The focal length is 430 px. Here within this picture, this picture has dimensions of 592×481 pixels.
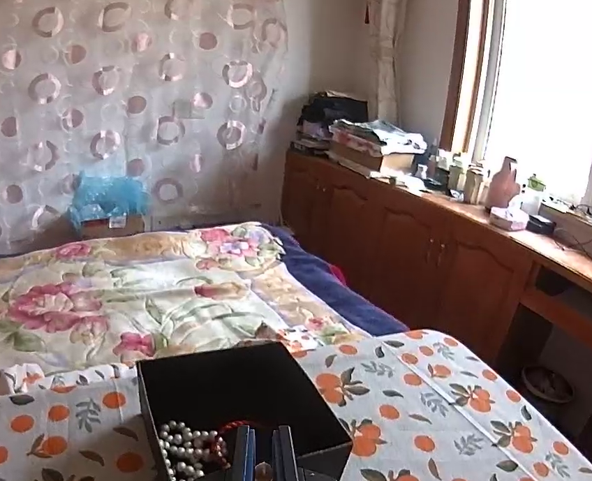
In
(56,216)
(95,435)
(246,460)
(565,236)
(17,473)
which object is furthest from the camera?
(56,216)

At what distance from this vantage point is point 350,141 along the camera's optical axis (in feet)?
6.397

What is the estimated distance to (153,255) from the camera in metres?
1.328

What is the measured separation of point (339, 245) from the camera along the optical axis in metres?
2.075

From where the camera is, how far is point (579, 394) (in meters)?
1.386

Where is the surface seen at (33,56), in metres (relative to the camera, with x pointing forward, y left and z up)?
(1.546, 1.120, 0.895)

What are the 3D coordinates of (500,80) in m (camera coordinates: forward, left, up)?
(1.843, -0.993, 0.828)

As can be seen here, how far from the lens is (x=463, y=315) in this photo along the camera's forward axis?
1.479 m

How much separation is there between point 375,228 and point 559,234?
794 millimetres

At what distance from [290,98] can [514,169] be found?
1.253m

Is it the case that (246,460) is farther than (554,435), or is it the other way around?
(554,435)

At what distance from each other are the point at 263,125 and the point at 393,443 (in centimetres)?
208.6

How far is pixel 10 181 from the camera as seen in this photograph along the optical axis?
166.5cm

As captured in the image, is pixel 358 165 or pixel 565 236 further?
pixel 358 165

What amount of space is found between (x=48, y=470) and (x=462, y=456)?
35.5 centimetres

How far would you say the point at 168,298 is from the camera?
1093 millimetres

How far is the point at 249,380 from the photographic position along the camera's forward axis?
0.353 metres
